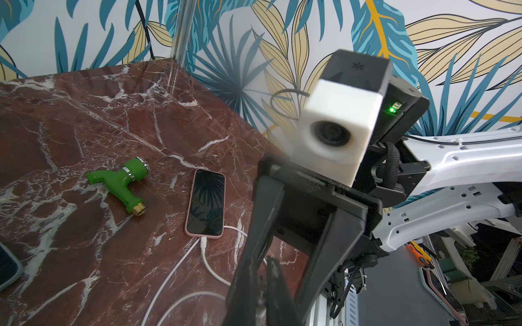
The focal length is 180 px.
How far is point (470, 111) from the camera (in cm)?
48.7
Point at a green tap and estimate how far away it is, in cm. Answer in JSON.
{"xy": [121, 183], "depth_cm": 31.7}
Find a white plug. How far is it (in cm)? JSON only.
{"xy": [203, 242], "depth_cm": 34.2}
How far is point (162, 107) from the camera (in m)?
0.50
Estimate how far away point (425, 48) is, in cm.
45.6
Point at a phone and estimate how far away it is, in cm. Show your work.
Location: (205, 207)
Opposite edges: (203, 236), (209, 170)
Size in the image = √((209 − 203)² + (236 − 170)²) = 66 px
True size ≈ 15.0 cm
Distance from the camera = focal length × true size / size in the image = 180 × 15.0 / 66 = 40.9 cm
